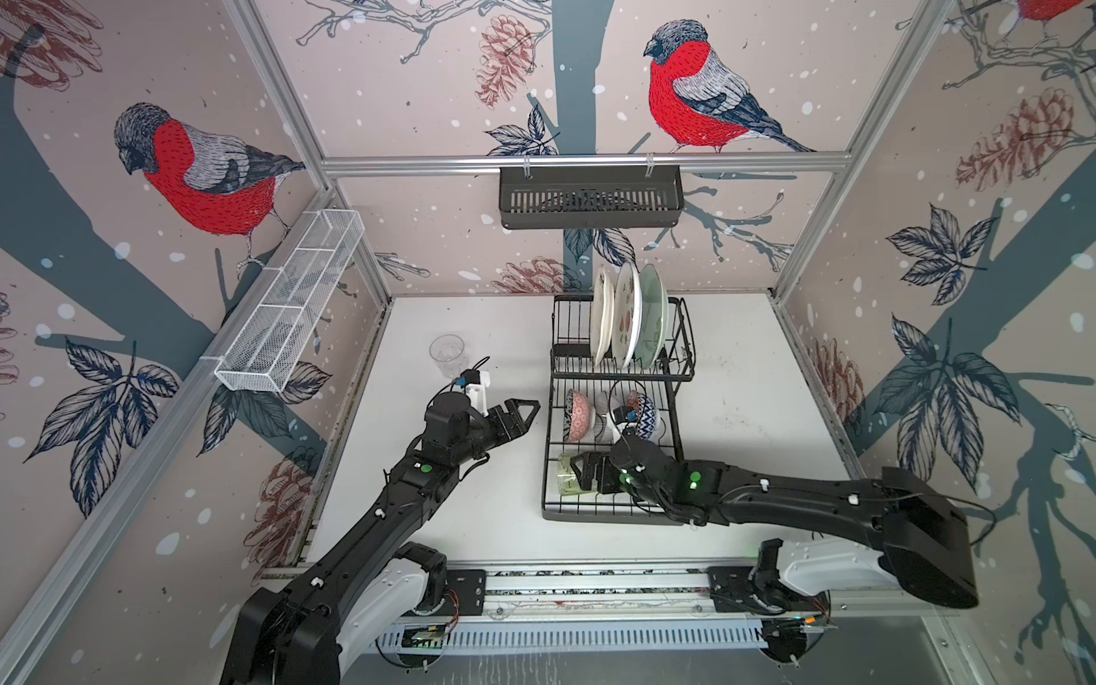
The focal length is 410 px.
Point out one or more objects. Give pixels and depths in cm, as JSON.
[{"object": "clear plastic cup", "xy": [450, 351], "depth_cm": 106.7}, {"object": "white patterned plate", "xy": [629, 337], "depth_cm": 69.1}, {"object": "aluminium base rail", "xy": [547, 609], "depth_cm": 73.4}, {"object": "cream plate", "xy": [601, 317], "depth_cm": 69.4}, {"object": "pale green plate", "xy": [653, 334], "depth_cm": 71.1}]
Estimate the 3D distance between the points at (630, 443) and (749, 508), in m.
0.175
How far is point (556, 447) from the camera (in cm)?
91.7
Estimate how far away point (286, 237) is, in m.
0.853
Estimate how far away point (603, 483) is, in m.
0.695
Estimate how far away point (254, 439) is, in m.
0.776
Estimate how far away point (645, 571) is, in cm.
77.9
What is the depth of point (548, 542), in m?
0.821
